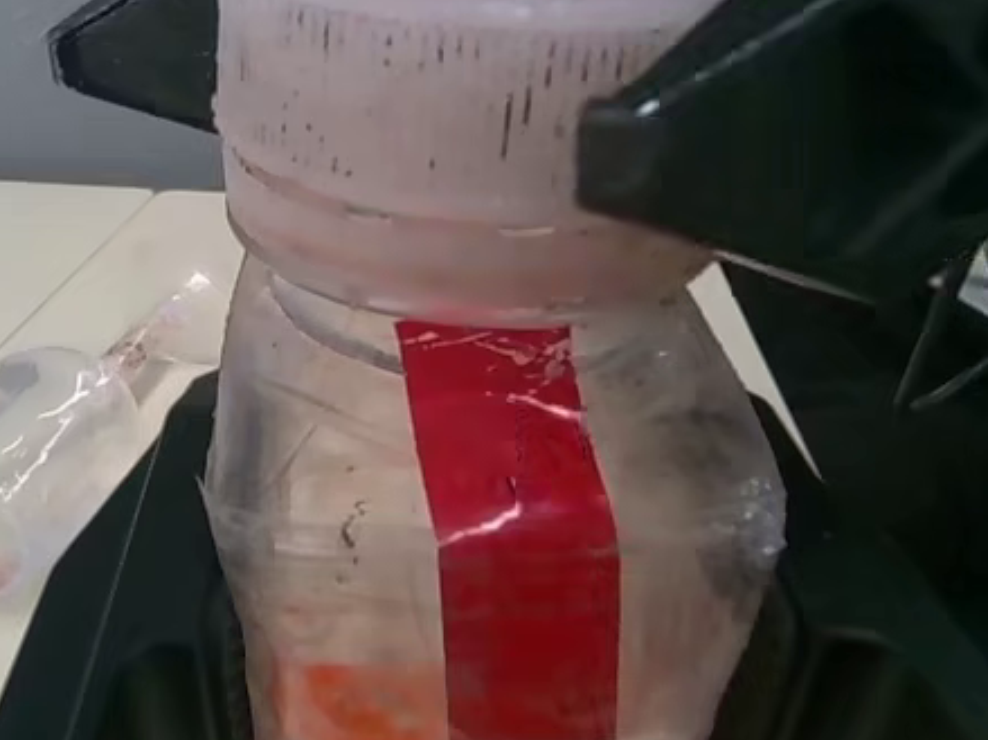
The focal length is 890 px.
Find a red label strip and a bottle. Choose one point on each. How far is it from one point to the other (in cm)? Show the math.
Red label strip: pixel (530, 565), depth ≈ 5.5 cm
Bottle: pixel (494, 493), depth ≈ 5.6 cm
Gap across the image ≈ 0.5 cm
Depth gap = 5.6 - 5.5 = 0.1 cm
Total distance = sqrt(gap across the image^2 + depth gap^2) = sqrt(0.5^2 + 0.1^2) = 0.5 cm
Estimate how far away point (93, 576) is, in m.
0.062
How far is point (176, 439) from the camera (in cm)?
7.1
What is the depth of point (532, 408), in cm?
5.9
